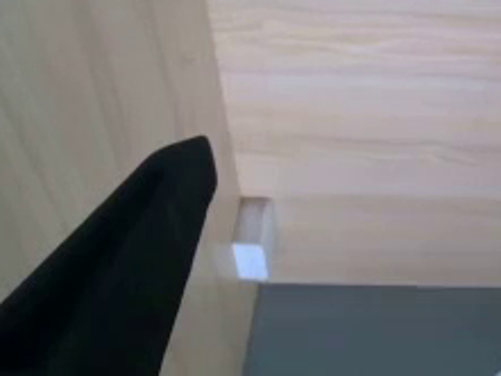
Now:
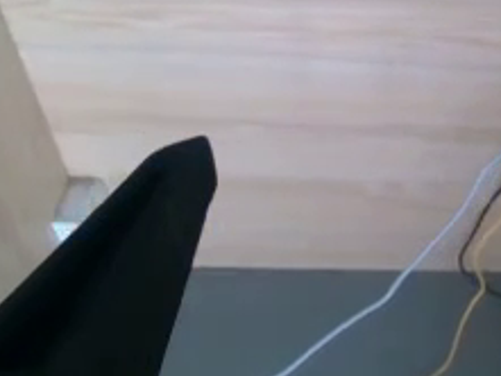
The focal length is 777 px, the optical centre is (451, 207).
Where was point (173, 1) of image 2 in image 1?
[385, 26]
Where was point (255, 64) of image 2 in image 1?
[451, 88]
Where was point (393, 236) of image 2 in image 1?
out of view
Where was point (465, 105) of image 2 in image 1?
out of view
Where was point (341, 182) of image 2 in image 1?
out of view
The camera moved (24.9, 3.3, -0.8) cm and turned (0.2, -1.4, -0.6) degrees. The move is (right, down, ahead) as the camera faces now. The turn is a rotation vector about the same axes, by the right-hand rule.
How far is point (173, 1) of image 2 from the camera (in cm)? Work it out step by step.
Same point in image 1: (385, 26)
Lens distortion: small
Corrected for the turn = (385, 26) rotated by (-0.2, 1.4, 0.6) degrees = (406, 29)
Parallax in x = 406 - 173 = 233 px
Pixels from centre = 406 - 451 = -45 px
Depth = (focal length × move right - pixels from centre × move ahead) / parallax = (777 × 24.9 - (-45) × (-0.8)) / 233 = (19347.3 - 36) / 233 = 19311.3 / 233 = 82.9 cm
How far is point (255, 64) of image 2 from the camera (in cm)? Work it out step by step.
Same point in image 1: (451, 88)
Lens distortion: small
Corrected for the turn = (451, 88) rotated by (-0.2, 1.4, 0.6) degrees = (471, 91)
Parallax in x = 471 - 255 = 216 px
Pixels from centre = 471 - 451 = 20 px
Depth = (focal length × move right - pixels from centre × move ahead) / parallax = (777 × 24.9 - 20 × (-0.8)) / 216 = (19347.3 - (-16)) / 216 = 19363.3 / 216 = 89.6 cm
